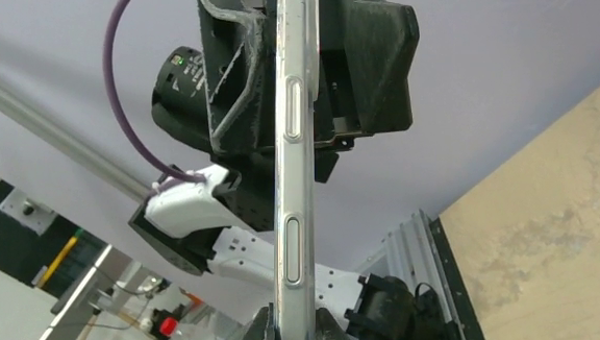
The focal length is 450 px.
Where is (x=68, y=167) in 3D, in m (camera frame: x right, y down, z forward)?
(-0.525, -0.005, 1.025)

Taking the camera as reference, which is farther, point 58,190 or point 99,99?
point 58,190

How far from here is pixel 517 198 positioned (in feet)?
2.19

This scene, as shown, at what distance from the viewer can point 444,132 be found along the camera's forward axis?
2.479ft

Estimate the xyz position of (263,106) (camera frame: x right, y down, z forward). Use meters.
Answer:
(-0.016, -0.026, 0.192)

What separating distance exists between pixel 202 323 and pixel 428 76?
1.12 metres

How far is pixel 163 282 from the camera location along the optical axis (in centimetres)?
162.8

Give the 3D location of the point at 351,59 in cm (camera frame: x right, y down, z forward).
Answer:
(2.5, -5.3, 22.4)

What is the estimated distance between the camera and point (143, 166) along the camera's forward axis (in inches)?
32.27

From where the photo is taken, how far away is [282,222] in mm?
120

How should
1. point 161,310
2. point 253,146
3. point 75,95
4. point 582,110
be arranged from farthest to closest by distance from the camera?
point 161,310 > point 75,95 > point 582,110 > point 253,146

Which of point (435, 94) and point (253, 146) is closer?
point (253, 146)

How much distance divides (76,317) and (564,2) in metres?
1.31

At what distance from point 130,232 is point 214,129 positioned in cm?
98.0

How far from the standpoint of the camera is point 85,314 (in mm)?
1238

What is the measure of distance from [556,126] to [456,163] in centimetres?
16.1

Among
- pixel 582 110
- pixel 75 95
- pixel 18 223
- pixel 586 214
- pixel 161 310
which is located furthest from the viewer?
pixel 161 310

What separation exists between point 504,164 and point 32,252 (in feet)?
3.69

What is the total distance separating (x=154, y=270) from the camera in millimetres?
1177

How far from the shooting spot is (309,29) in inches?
5.47

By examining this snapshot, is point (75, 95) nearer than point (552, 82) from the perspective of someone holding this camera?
No

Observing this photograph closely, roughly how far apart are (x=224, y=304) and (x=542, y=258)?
83.7 centimetres

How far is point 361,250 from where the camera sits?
0.89 meters
